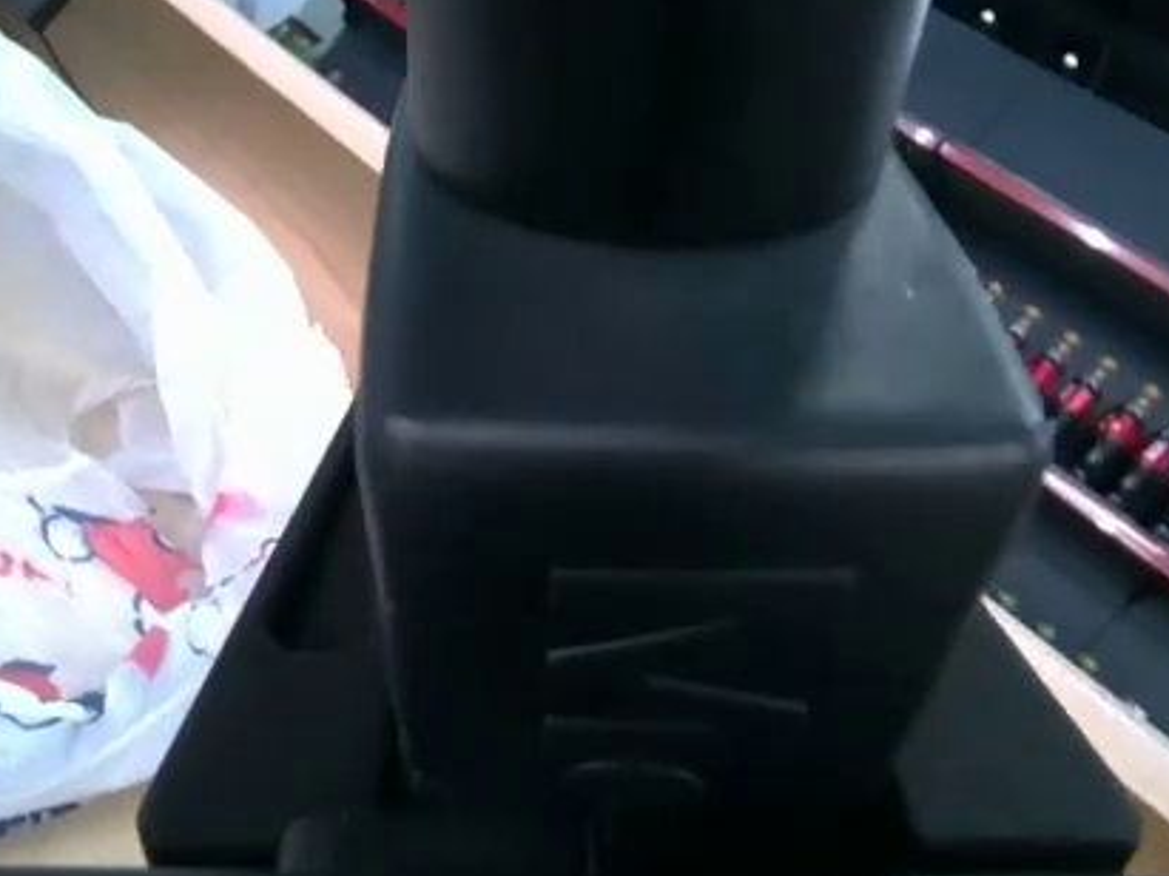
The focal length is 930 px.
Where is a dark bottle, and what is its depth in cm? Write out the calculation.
Pixel: (1119, 439)
Edges: (1084, 482), (1157, 387)
Span in the image = √((1157 - 1084)² + (482 - 387)²) = 120 px
Real span ≈ 22.7 cm
Depth = focal length × real span / span in the image = 930 × 22.7 / 120 = 175.9 cm
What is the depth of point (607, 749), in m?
0.065
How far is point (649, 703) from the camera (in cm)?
6.1
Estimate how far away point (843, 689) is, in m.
0.061
